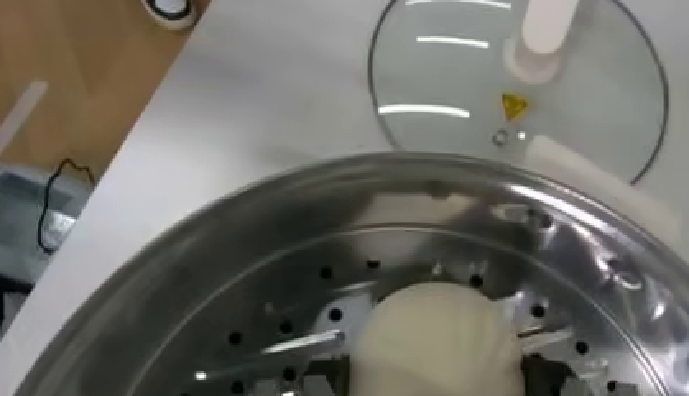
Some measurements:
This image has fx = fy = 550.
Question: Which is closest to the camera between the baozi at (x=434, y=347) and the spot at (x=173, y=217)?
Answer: The baozi at (x=434, y=347)

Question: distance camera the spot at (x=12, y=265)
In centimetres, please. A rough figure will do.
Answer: 93 centimetres

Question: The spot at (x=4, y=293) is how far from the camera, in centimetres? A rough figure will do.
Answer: 88 centimetres

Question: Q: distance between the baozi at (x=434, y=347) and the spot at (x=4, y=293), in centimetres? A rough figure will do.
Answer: 85 centimetres

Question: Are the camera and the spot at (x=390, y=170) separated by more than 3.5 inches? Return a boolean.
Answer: True

